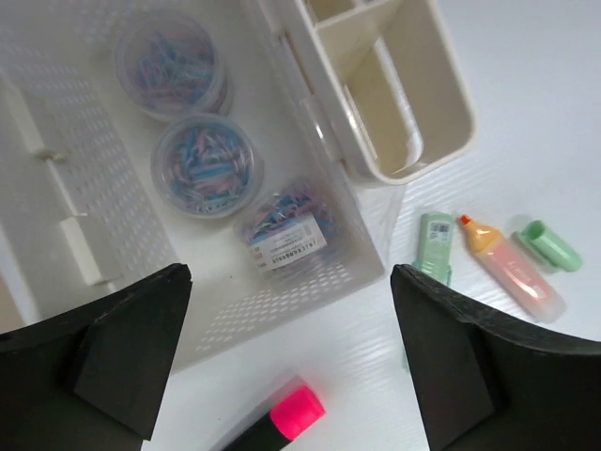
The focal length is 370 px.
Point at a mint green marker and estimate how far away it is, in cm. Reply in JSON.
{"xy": [437, 229], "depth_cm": 25.7}
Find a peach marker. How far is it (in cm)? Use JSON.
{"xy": [501, 258], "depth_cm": 26.0}
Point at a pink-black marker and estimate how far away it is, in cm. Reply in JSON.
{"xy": [278, 427], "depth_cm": 25.9}
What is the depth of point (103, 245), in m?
0.164
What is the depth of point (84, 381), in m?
0.081
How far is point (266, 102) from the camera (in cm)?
25.4
